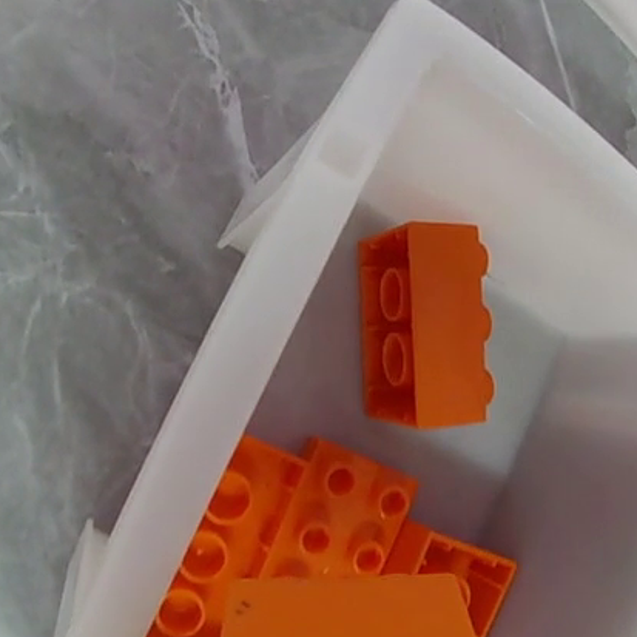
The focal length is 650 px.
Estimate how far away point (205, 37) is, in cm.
15.9
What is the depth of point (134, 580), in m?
0.084
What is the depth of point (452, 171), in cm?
13.4
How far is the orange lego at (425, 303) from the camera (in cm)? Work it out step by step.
Physical span ≈ 4.8 cm
Opposite edges: (423, 222), (429, 427)
Apparent span = √((429 − 423)² + (427 − 222)²) = 205 px
Depth = focal length × physical span ÷ apparent span = 650 × 4.8 ÷ 205 = 15.2 cm
